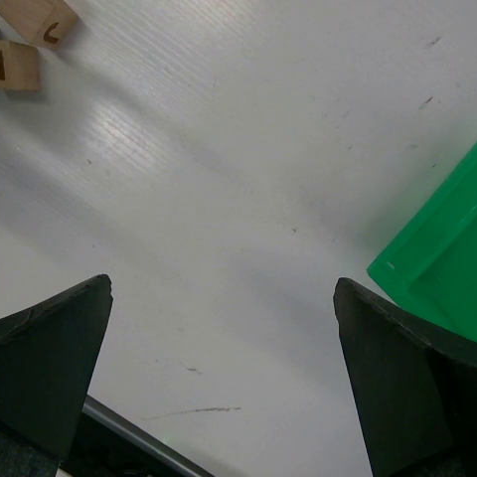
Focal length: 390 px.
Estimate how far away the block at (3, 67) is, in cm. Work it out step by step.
Real size ~ 2.9 cm
Edge pixels: (3, 41), (3, 88)
Size in the image = 88 - 41 = 47 px
Distance = focal length * real size / size in the image = 390 * 2.9 / 47 = 24.1 cm
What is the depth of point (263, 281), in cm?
31.1
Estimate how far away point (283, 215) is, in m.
0.29
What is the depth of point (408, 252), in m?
0.25
